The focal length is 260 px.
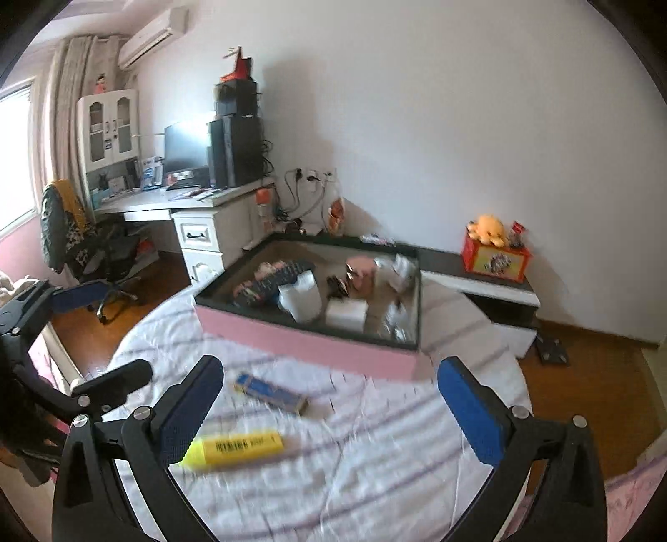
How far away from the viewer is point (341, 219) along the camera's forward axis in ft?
4.338

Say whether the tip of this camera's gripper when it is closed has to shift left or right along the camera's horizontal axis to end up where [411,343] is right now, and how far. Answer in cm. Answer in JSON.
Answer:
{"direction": "right", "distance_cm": 7.8}

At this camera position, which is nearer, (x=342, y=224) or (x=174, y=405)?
(x=174, y=405)

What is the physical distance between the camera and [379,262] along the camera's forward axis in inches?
15.74

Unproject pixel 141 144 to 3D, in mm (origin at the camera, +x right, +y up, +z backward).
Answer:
(-1667, 1263, -1572)

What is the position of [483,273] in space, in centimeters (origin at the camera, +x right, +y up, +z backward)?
(73.8, 6.0, -106.7)

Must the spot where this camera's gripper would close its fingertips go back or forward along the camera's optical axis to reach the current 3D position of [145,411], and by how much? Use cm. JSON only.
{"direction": "back", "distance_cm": 6.8}

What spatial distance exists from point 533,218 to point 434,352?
127.7cm

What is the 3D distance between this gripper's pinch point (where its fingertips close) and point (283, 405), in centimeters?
13.2

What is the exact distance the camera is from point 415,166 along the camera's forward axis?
3.684ft

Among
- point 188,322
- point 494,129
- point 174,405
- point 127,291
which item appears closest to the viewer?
point 174,405

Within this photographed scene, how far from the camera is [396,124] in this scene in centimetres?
104.3

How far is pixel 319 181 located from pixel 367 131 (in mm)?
378

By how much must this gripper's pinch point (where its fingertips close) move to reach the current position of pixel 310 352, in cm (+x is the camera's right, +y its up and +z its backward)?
(-2.0, -3.7, -14.7)

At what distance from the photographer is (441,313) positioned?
0.354 m

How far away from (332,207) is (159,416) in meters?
1.278

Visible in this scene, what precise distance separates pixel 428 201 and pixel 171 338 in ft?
4.102

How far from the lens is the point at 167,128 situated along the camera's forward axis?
1248mm

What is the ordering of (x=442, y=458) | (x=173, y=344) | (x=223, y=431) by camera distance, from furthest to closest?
(x=173, y=344)
(x=223, y=431)
(x=442, y=458)

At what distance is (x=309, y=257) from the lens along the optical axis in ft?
1.575

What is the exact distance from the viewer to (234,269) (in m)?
0.380

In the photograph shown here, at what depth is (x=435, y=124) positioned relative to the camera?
981 millimetres

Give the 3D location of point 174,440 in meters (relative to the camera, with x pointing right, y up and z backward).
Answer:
(-0.050, -0.050, -0.061)

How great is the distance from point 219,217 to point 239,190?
0.607 ft

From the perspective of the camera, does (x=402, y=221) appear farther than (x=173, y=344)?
Yes

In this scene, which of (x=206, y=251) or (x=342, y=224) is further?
(x=342, y=224)

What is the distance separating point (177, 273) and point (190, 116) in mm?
1261
